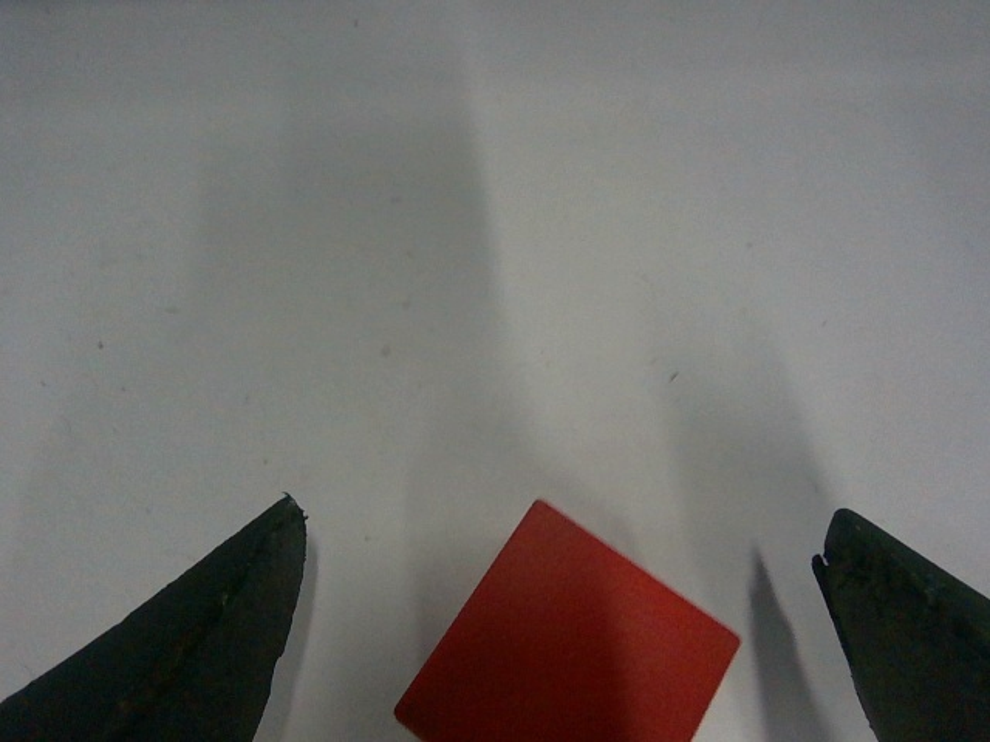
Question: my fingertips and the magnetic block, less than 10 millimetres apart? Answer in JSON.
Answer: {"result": false}

